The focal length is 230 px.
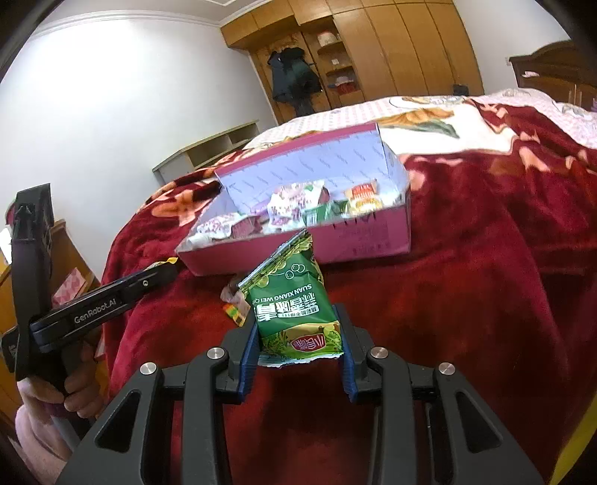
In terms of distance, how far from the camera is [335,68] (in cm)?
234.5

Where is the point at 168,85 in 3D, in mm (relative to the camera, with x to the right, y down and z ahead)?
(-1208, -1526, 1453)

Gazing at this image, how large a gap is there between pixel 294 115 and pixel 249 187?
11.202 feet

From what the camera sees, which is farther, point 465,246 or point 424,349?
point 465,246

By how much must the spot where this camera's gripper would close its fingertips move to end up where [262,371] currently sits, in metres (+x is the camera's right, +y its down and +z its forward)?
(-0.028, 0.053, 0.023)

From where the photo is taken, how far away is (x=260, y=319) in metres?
0.10

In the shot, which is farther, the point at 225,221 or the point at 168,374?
the point at 225,221

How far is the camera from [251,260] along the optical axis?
0.802 ft

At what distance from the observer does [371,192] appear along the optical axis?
246 millimetres

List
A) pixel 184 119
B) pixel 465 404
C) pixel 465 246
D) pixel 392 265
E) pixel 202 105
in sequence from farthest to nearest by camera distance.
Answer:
pixel 202 105, pixel 184 119, pixel 392 265, pixel 465 246, pixel 465 404

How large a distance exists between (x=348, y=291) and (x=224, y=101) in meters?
2.79

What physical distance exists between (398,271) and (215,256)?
0.20 meters

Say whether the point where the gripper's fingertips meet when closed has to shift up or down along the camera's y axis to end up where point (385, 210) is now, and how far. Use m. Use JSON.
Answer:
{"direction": "up", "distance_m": 0.069}

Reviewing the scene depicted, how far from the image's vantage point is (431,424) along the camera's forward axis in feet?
0.17

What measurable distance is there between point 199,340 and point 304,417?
0.460 ft

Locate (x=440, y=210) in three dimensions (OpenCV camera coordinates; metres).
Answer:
(0.145, -0.042, 0.202)

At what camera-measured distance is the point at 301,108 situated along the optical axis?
2958 mm

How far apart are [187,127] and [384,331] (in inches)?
88.64

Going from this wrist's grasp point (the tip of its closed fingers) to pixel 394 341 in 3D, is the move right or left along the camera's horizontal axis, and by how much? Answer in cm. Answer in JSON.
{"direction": "right", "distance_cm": 6.1}

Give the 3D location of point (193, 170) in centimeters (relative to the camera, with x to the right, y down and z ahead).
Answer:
(-72.9, -55.4, 140.0)

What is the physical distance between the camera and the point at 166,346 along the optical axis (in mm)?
207

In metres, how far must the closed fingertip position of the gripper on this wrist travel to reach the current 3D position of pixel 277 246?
0.10

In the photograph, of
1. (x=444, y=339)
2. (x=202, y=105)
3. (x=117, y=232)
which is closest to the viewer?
(x=444, y=339)

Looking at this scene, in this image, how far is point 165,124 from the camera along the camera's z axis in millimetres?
1485

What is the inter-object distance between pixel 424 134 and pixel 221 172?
1.613ft

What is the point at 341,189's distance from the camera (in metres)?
0.33

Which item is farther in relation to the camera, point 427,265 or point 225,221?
point 225,221
